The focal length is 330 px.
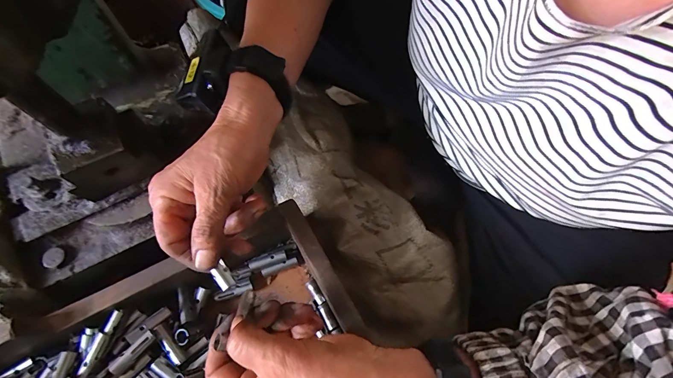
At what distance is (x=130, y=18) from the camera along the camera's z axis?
0.674 metres

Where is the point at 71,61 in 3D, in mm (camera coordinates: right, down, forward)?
(-261, -126, 330)

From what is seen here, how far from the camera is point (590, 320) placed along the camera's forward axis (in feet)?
0.815

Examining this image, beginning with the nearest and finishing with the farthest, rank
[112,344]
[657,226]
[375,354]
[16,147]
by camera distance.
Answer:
[375,354] → [657,226] → [112,344] → [16,147]

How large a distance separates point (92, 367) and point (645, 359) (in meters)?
0.390

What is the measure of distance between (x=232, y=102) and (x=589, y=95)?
0.247 meters

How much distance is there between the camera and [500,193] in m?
0.339

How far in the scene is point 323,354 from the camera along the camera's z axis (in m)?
0.200

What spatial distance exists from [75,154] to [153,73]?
16.0 centimetres

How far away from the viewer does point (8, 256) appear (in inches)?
11.61

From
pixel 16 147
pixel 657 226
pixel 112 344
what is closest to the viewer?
pixel 657 226

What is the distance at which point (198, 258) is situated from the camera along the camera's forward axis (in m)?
0.239

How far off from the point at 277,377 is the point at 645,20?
0.257 meters

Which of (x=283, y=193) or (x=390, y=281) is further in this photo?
(x=283, y=193)

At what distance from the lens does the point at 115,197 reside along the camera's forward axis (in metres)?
0.317

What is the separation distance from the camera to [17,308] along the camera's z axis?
0.291 m

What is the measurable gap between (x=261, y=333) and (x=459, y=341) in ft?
0.471

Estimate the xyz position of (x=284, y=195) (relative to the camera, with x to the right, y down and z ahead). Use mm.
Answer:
(-58, 7, 376)

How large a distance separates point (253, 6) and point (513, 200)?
1.012 ft

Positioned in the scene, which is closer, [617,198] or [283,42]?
[617,198]

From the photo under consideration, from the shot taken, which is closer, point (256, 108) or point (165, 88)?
point (256, 108)

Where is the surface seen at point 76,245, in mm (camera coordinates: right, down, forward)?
(-247, 54, 318)

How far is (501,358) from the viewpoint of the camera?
0.216m
